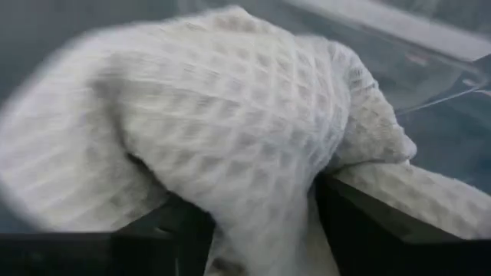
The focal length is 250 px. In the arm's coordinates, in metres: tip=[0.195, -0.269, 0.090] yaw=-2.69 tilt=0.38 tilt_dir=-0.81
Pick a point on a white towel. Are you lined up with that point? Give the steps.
White towel: pixel (265, 176)
Where the gripper would land: (270, 181)
Error right in the image ~ -0.001 m
Error up in the image ~ 0.007 m
Image right, in the arm's axes = (cos(yaw), sin(yaw)) = (cos(-2.69), sin(-2.69)) = (-0.900, -0.436)
Image up, in the arm's axes = (-sin(yaw), cos(yaw)) = (0.436, -0.900)
Move = error right * image right + error up * image up = -0.001 * (-0.900, -0.436) + 0.007 * (0.436, -0.900) = (0.004, -0.006) m
Target = tip + move = (0.195, -0.269) + (0.004, -0.006) = (0.199, -0.275) m
Distance to move = sqrt(0.004**2 + (-0.006)**2) = 0.007 m
Lined up (within 0.02 m)? 0.007 < 0.02, so yes
